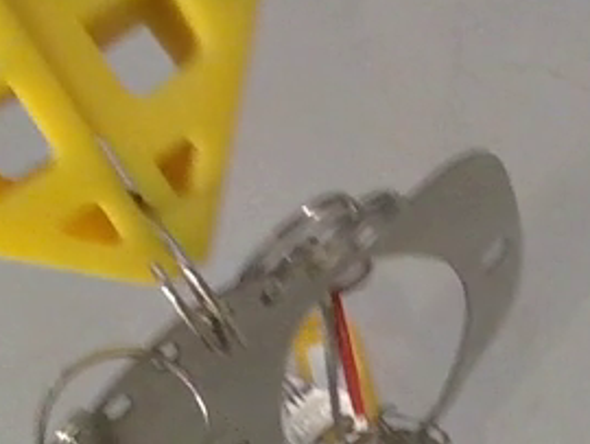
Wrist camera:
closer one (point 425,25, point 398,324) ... Point 398,324.
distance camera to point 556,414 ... 10.9in.
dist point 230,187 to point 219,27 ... 9.9in.
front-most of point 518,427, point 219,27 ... Point 219,27.
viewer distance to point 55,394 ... 10.8in.
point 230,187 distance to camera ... 13.4in.
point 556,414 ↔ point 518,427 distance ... 0.5in.
